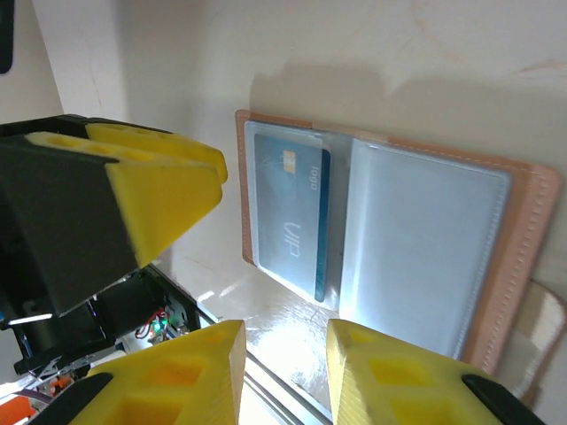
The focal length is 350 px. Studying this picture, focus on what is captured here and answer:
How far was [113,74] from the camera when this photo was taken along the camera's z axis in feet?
1.142

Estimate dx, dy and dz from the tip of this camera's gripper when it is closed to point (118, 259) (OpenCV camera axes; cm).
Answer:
(-5.4, -1.8, 1.9)

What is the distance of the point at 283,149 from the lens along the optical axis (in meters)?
0.177

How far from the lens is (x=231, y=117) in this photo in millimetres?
220

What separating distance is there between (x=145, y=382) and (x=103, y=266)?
60 millimetres

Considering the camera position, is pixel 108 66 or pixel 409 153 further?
pixel 108 66

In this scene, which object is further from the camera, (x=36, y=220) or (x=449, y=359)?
(x=36, y=220)

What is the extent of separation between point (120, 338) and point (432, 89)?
403 millimetres

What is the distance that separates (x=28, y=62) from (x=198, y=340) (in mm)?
642

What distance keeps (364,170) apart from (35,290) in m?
0.133

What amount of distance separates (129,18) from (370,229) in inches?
10.63

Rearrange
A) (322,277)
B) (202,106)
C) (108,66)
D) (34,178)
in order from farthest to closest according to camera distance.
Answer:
(108,66) → (202,106) → (322,277) → (34,178)

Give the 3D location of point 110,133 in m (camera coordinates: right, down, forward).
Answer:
(-0.075, -0.035, 0.152)

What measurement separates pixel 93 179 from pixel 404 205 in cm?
11.1

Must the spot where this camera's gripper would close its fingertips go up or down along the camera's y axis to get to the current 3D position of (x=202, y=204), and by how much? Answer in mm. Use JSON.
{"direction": "up", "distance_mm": 37}

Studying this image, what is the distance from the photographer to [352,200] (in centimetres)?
15.6

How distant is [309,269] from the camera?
0.188 metres

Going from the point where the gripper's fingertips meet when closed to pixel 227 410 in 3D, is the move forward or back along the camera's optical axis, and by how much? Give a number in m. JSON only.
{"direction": "back", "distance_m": 0.025}

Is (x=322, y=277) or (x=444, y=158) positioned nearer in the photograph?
(x=444, y=158)

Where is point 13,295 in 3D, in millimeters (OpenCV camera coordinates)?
(-92, 28, 118)

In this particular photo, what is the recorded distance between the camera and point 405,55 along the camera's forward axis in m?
0.127

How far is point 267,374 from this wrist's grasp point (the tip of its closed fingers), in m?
0.223

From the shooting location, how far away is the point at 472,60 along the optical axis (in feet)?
0.366

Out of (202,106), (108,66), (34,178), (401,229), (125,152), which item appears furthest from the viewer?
(108,66)

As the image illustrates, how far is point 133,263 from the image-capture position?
0.114 meters

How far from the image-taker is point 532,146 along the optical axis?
0.106 meters

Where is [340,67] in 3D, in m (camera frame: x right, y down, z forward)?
(0.025, -0.062, 0.149)
